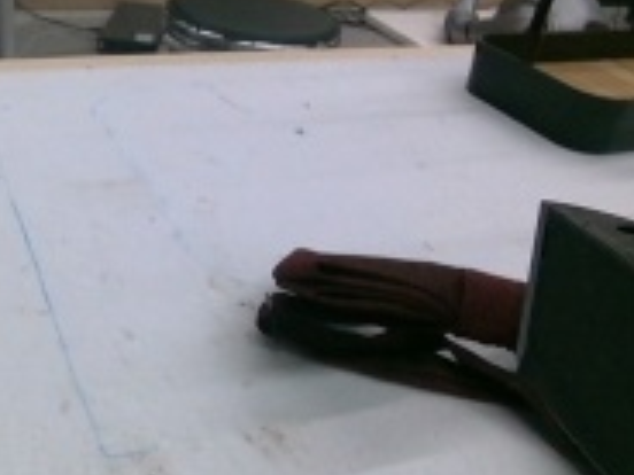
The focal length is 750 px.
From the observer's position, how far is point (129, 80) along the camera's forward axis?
384mm

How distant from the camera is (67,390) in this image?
194 millimetres

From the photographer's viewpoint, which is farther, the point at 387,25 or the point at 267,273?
the point at 387,25

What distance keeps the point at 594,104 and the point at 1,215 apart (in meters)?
0.283

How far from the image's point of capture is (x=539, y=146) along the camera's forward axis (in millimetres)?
400

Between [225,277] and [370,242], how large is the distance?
0.063m

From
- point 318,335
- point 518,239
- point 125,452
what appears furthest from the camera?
point 518,239

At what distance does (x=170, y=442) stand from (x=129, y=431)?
0.011 meters

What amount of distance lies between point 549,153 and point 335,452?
24.4 cm

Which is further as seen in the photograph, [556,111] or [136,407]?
[556,111]

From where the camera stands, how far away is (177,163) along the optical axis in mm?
314

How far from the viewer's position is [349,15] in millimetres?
2939

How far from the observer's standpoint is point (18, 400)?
187 millimetres

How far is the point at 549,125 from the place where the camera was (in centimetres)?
40.6

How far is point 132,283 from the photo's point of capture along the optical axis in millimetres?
238

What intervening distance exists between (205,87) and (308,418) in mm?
233

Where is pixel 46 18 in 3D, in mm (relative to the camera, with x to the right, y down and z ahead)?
(-900, -732, 2356)

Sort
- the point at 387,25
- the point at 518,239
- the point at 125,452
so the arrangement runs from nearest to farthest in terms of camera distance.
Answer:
the point at 125,452 → the point at 518,239 → the point at 387,25

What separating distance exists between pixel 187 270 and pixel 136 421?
0.071 m

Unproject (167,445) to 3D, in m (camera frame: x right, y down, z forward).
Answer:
(-0.038, 0.052, 0.186)

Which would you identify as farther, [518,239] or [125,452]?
[518,239]

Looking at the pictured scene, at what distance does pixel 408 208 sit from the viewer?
0.318m

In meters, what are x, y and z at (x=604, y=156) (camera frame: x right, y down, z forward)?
(0.139, -0.041, 0.403)
